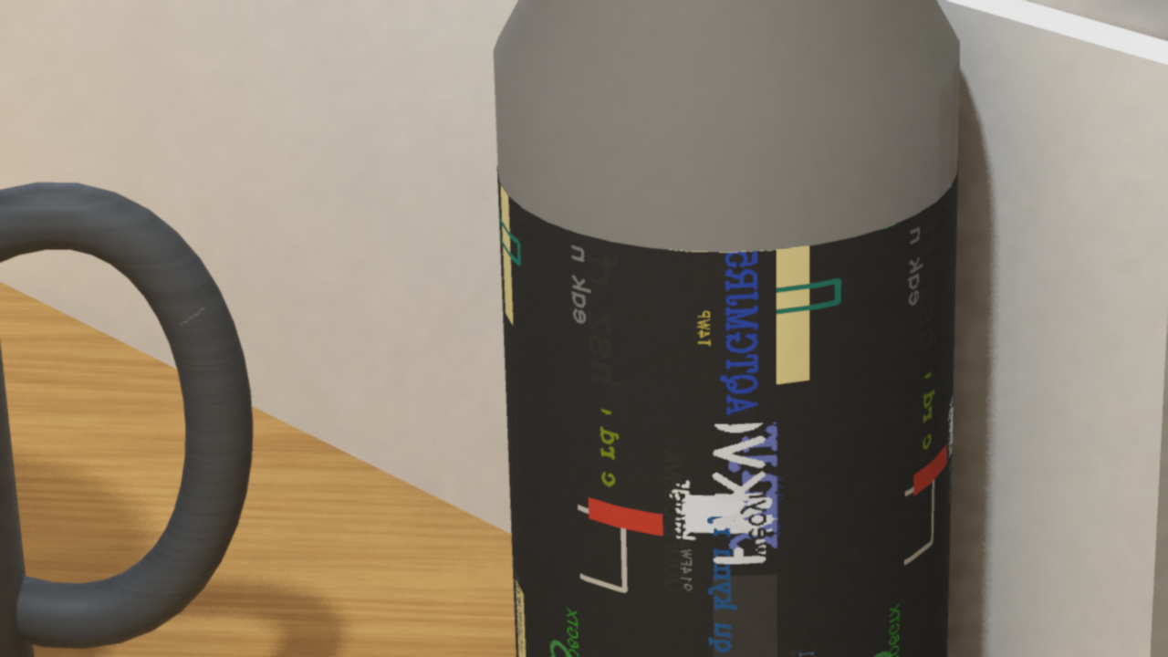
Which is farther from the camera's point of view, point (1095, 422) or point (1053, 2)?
point (1053, 2)

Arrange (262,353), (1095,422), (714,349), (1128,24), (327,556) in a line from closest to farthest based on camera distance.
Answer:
(714,349)
(1095,422)
(327,556)
(262,353)
(1128,24)

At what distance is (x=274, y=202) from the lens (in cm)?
60.2

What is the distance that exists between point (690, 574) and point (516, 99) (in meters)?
0.069

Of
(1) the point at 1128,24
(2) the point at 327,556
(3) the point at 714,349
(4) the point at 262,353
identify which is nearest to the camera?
(3) the point at 714,349

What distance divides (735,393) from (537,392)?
1.21 inches

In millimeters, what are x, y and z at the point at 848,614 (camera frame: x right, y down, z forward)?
(36, 39, 455)

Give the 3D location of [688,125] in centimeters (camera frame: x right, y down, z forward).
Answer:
(1.3, -2.6, 42.3)

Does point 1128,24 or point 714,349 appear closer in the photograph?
point 714,349

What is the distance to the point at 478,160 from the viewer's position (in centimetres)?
55.3

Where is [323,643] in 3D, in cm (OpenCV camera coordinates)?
(-4.3, 5.2, 54.4)

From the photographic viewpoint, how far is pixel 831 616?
454 millimetres

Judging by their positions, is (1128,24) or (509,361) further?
(1128,24)

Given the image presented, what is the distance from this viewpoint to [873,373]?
1.452ft

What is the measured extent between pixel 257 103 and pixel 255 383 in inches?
2.29

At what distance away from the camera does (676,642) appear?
45.4cm

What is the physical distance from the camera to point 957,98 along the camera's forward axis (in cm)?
44.7

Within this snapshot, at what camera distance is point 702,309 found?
43.3 cm

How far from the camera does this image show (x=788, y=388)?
43.8 centimetres

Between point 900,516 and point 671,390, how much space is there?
4.0 cm

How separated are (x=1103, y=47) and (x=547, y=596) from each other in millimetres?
108

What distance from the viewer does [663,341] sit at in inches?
17.16

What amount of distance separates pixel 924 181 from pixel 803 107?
25mm
